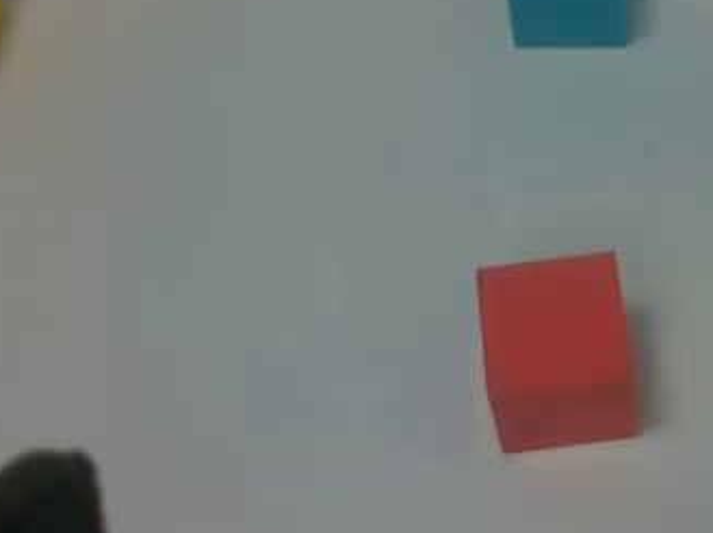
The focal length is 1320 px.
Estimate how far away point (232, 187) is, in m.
0.448
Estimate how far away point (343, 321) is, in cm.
41.4
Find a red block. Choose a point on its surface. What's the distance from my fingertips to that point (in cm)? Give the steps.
Where the fingertips would meet: pixel (554, 506), depth ≈ 12.0 cm
Red block: pixel (558, 354), depth ≈ 35.6 cm
Ahead = object depth - fingertip depth = 35.6 - 12.0 = 23.6 cm
Right of the fingertips ≈ 0.6 cm
Down from the fingertips ≈ 1.8 cm
Straight-line distance = √(ahead² + right² + down²) = √(23.6² + 0.6² + 1.8²) = 23.7 cm
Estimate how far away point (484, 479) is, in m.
0.379
